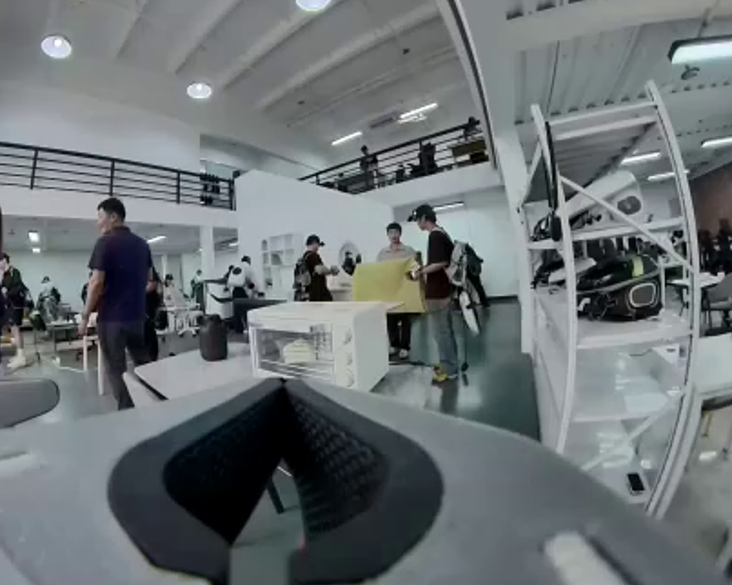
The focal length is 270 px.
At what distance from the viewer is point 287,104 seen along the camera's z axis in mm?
5830

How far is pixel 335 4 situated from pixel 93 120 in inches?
202.76

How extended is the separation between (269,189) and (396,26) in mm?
4277

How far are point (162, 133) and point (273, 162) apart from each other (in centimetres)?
330.1

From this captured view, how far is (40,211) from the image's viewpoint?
2.319m

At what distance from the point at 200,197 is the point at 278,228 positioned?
2029mm

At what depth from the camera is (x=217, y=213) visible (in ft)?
17.707

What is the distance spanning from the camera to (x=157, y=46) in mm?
2957

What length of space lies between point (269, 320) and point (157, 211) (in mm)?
5320

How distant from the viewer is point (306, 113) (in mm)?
6308

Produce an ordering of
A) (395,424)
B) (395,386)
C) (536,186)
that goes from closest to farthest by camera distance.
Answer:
(395,424) < (395,386) < (536,186)

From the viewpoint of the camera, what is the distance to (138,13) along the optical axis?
2.025 m

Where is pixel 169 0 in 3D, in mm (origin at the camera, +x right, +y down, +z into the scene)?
(-2929, -4835, 2157)

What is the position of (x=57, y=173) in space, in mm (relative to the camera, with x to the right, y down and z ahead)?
(-5100, -1849, 2427)

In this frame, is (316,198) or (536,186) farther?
(316,198)

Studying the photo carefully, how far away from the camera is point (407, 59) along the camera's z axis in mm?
4871

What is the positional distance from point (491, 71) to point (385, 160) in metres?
4.643

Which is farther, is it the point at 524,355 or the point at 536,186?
the point at 524,355

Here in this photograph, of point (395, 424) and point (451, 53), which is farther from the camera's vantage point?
point (451, 53)

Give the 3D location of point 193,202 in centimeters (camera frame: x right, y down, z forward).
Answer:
(-370.7, -191.2, 492.6)

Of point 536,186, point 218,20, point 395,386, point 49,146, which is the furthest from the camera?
point 218,20

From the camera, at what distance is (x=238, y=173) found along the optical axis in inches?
238.99

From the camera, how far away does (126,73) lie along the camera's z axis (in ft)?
9.899
